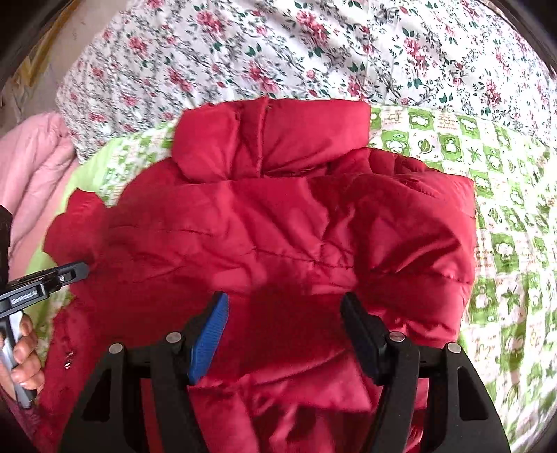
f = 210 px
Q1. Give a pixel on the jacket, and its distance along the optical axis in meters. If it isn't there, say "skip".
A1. (279, 227), 0.16 m

